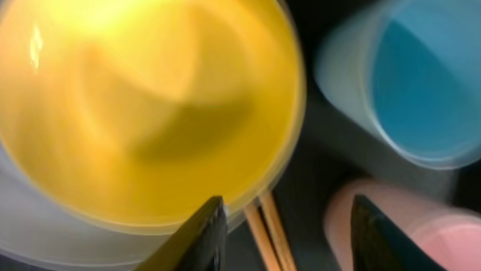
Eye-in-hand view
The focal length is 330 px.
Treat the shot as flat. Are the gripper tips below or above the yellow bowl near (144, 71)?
In the shot, the gripper tips are below the yellow bowl near (144, 71).
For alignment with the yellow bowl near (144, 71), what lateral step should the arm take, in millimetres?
I need to move sideways to line up with the yellow bowl near (144, 71), and the move is 76 millimetres left.
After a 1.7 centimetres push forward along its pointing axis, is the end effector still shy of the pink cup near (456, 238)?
yes
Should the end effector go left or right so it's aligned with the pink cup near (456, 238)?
Relative to the end effector, the pink cup near (456, 238) falls on the right.
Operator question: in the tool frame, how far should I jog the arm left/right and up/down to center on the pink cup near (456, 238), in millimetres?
To center the pink cup near (456, 238) on the tool axis, the gripper moves 74 millimetres right and 48 millimetres down.
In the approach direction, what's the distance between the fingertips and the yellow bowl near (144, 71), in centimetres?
Measured along the approach axis, the fingertips are short of the yellow bowl near (144, 71) by 9.0 centimetres.
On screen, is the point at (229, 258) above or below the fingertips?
In the image, the point at (229, 258) is below the fingertips.
